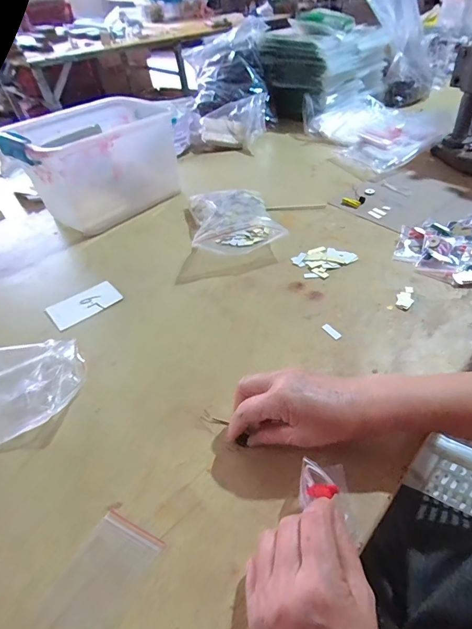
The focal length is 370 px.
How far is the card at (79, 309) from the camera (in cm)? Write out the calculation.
Opposite edges: (51, 321), (116, 289)
Physical span: about 10.6 cm
Span in the image = sqrt((116 - 51)^2 + (321 - 289)^2) = 72 px
Distance from the camera = focal length * physical span / span in the image = 370 * 10.6 / 72 = 54.5 cm
